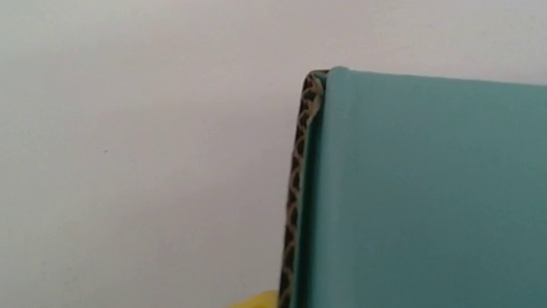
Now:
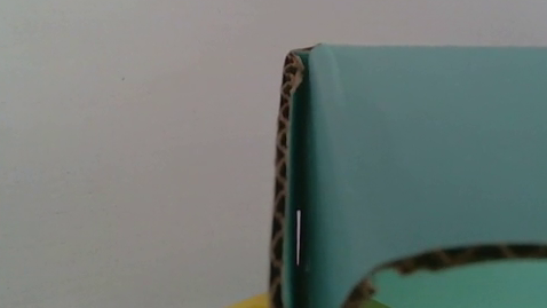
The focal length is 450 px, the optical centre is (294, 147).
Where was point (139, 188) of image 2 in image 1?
[124, 274]
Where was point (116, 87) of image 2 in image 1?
[102, 165]
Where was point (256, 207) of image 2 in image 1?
[265, 280]
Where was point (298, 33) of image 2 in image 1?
[302, 68]
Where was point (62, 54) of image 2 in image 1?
[50, 141]
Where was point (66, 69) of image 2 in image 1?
[53, 155]
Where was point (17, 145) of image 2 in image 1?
[0, 245]
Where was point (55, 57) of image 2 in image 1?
[43, 146]
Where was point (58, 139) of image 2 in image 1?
[41, 231]
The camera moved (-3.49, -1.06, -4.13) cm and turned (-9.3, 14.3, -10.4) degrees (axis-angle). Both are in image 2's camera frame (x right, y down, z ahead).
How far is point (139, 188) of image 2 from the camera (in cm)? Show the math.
Match in image 1: (124, 274)
Lens distortion: small
Corrected for the turn = (124, 274) rotated by (9.3, -14.3, 10.4) degrees = (-30, 163)
Parallax in x = -30 - 139 = -169 px
Pixels from centre = -30 - 294 = -324 px
Depth = (focal length * move right - pixels from centre * move ahead) / parallax = (450 * (-3.49) - (-324) * (-4.13)) / (-169) = (-1570.5 - 1338.12) / (-169) = -2908.62 / (-169) = 17.2 cm
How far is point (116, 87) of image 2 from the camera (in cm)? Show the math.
Match in image 1: (102, 165)
Lens distortion: small
Corrected for the turn = (102, 165) rotated by (9.3, -14.3, 10.4) degrees = (-47, 36)
Parallax in x = -47 - 116 = -163 px
Pixels from centre = -47 - 294 = -341 px
Depth = (focal length * move right - pixels from centre * move ahead) / parallax = (450 * (-3.49) - (-341) * (-4.13)) / (-163) = (-1570.5 - 1408.33) / (-163) = -2978.83 / (-163) = 18.3 cm
